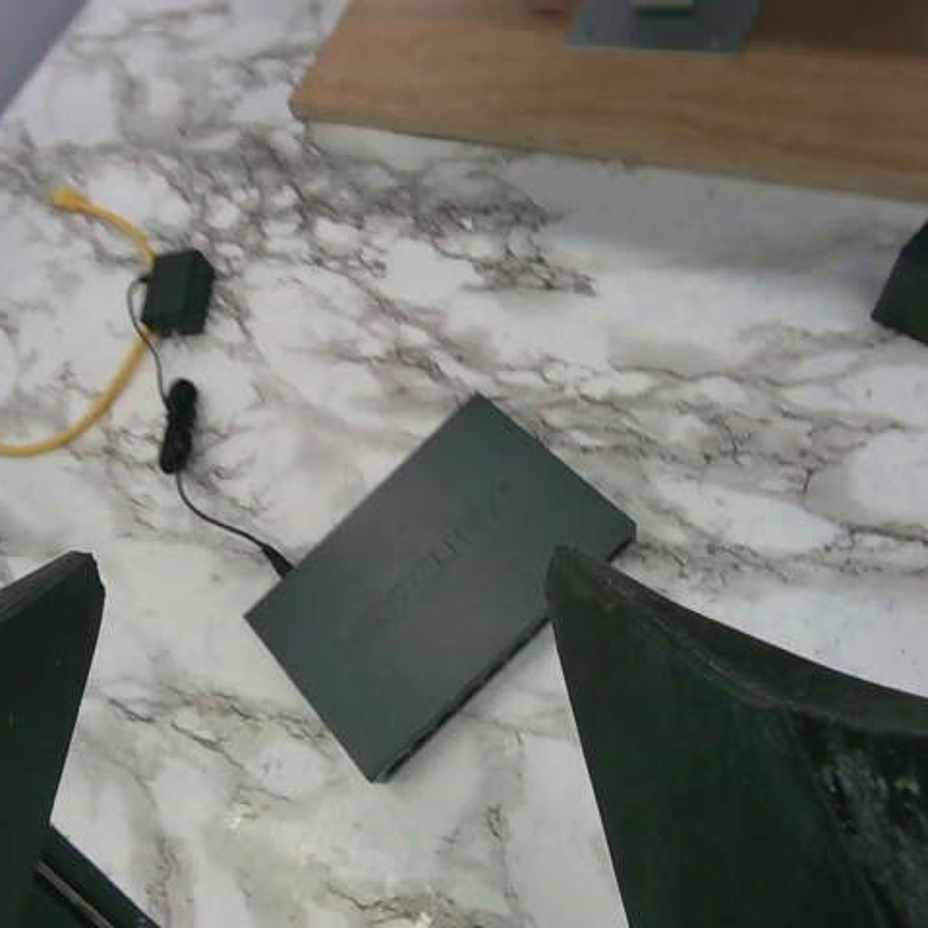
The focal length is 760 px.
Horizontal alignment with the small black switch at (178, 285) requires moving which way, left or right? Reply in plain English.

Compared with the jaws, the small black switch at (178, 285) is off to the left.

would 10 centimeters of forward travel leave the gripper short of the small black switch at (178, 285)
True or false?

True.

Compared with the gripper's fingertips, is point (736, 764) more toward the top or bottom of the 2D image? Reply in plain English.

Point (736, 764) is closer to the bottom edge than the gripper's fingertips.

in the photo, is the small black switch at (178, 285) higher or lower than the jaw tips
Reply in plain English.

In the photo, the small black switch at (178, 285) appears higher than the jaw tips.

